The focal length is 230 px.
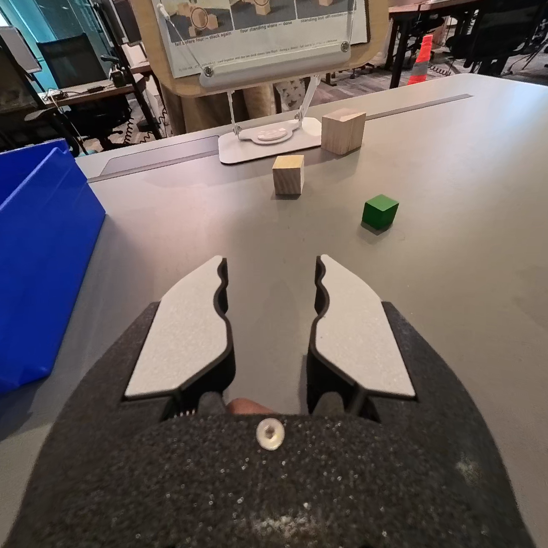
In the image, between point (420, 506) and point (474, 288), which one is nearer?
point (420, 506)

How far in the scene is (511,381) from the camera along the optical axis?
150mm

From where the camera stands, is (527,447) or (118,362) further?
(527,447)

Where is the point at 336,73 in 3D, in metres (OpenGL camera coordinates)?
(1.114, 3.572, -4.090)

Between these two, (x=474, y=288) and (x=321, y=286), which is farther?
(x=474, y=288)

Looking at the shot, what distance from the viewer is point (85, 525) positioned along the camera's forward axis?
1.49 inches

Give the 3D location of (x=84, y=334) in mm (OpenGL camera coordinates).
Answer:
(-180, -57, -218)

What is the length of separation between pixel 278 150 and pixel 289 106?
212.8 cm

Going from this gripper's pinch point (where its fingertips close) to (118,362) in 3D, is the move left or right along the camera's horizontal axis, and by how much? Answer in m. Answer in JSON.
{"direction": "left", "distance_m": 0.045}

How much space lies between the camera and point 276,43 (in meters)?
0.318

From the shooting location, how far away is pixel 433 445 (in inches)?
1.99

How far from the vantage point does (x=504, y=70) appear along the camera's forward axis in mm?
2893

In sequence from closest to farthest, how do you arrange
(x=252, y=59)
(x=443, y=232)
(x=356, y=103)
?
(x=443, y=232)
(x=252, y=59)
(x=356, y=103)

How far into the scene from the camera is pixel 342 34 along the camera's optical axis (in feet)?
1.062

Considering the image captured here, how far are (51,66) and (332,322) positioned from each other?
3443 mm

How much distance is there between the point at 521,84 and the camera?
505 mm

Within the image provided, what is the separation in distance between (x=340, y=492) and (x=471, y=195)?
357mm

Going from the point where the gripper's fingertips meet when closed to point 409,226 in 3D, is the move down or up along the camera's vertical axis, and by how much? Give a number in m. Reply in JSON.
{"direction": "up", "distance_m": 0.043}

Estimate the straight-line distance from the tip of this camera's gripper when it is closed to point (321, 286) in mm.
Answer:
51

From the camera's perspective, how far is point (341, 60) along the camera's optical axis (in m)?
0.328

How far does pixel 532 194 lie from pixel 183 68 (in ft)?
1.538

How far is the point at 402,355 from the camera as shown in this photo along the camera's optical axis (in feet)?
0.230

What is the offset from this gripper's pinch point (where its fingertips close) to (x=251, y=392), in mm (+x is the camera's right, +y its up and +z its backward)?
(-15, -95, -23)

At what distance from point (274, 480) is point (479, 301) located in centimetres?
22.3

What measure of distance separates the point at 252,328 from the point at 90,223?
0.909ft

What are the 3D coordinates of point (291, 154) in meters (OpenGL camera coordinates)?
(0.033, 0.220, -0.423)

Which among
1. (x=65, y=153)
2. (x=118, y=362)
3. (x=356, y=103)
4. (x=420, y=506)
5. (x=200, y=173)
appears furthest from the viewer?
(x=356, y=103)
